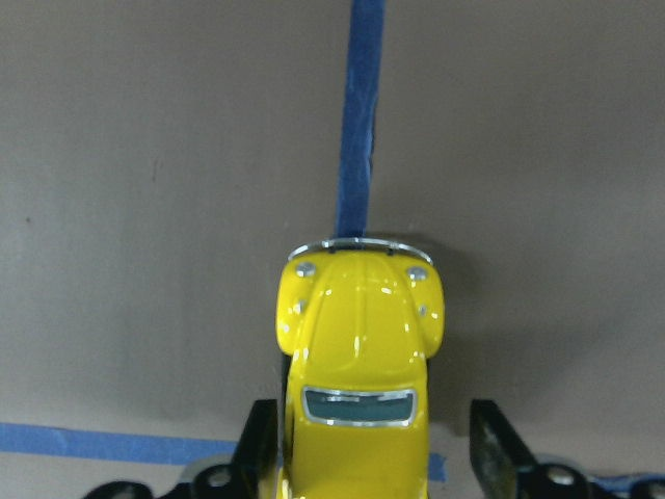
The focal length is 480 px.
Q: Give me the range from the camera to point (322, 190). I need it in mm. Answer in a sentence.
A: Along the camera's viewing axis, point (322, 190) is 155 millimetres out.
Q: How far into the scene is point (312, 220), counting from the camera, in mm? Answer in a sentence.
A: The range from the camera to point (312, 220) is 156 millimetres.
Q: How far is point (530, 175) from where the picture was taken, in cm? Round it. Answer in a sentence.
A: In camera coordinates, point (530, 175) has a depth of 15 centimetres.
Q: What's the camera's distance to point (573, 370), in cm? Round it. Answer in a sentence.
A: The range from the camera to point (573, 370) is 16 centimetres.
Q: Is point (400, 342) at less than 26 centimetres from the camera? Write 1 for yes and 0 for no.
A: 1
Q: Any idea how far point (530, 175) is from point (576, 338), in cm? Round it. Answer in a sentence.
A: Point (576, 338) lies at a distance from point (530, 175) of about 6 centimetres.
